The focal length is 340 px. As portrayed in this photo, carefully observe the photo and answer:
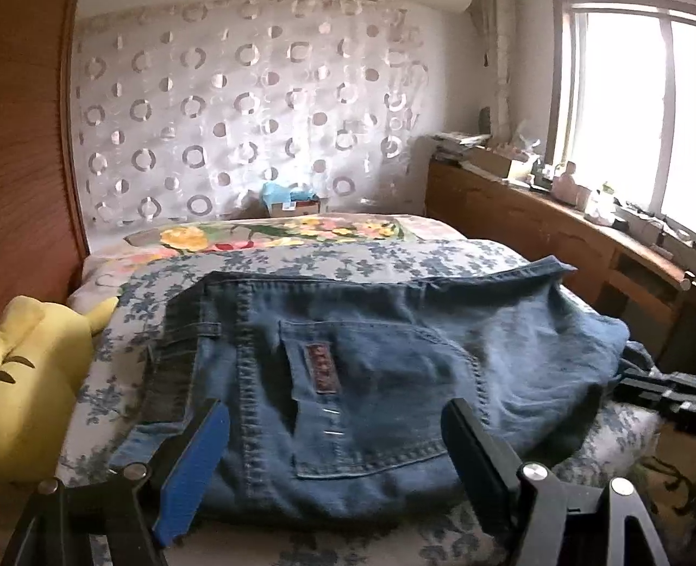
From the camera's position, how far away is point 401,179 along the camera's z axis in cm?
226.0

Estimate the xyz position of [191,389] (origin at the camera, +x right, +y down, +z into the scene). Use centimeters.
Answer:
(-11.9, 7.9, 22.8)

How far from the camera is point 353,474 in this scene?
178mm

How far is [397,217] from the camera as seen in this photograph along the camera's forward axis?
164.8 cm

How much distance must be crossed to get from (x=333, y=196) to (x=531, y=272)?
189.8 centimetres

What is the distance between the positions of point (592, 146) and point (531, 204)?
645 mm

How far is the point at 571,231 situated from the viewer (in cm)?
132.7

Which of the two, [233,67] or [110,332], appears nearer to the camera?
[110,332]

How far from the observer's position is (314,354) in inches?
10.53

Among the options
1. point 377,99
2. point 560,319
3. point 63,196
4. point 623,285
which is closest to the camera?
point 560,319

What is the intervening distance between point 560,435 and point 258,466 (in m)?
0.208

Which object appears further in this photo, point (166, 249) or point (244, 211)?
point (244, 211)

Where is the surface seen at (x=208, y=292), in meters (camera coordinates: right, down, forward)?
(-0.130, 0.007, 0.297)

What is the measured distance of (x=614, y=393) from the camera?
0.904 feet

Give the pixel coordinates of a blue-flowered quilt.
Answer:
(289,564)

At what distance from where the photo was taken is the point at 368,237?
53.22 inches

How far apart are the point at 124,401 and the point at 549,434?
0.337m

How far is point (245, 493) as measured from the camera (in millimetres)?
154
